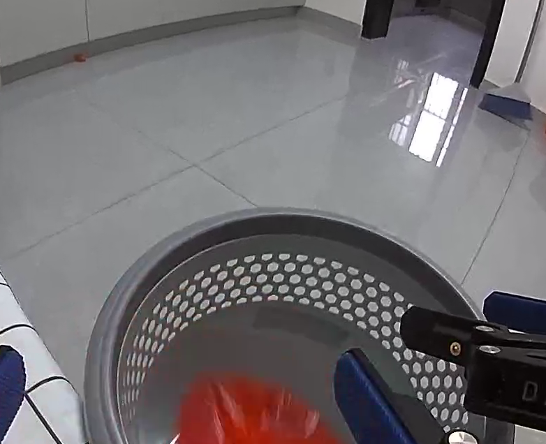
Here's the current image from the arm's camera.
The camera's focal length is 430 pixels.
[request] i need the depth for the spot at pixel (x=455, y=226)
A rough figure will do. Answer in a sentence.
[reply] The distance between the lens and the spot at pixel (x=455, y=226) is 115 cm.
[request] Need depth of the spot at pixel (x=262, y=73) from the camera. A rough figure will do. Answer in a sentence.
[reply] The distance from the camera to the spot at pixel (x=262, y=73) is 174 cm.
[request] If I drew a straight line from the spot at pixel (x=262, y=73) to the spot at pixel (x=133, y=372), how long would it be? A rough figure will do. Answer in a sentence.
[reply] As the crow flies, the spot at pixel (x=262, y=73) to the spot at pixel (x=133, y=372) is 166 cm.
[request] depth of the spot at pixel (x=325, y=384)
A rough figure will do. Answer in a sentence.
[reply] The range from the camera to the spot at pixel (x=325, y=384) is 41 cm.
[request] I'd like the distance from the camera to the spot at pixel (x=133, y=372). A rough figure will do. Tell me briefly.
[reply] The spot at pixel (x=133, y=372) sits 25 cm from the camera.
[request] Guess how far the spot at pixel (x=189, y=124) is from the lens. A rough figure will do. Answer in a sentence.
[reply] Along the camera's viewing axis, the spot at pixel (x=189, y=124) is 132 cm out.
